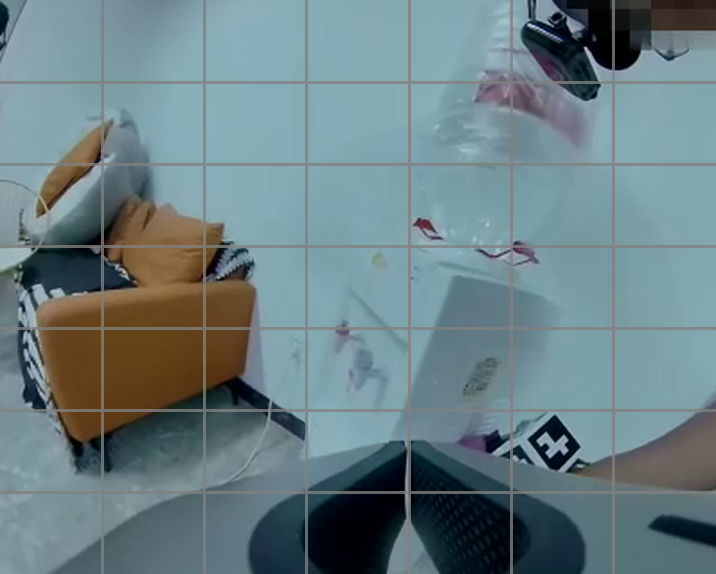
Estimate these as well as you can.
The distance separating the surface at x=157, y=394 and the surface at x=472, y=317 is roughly 98.3 cm.
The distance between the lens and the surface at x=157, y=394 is 77.1 cm.
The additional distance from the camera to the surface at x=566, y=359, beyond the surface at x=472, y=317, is 28.9 cm.
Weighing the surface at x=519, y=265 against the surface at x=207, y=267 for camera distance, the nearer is the surface at x=519, y=265.
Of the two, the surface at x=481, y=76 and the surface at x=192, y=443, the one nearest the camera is the surface at x=481, y=76.
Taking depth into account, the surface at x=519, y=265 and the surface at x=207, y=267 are 101.3 cm apart.
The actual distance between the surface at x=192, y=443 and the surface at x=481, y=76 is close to 132.7 cm.
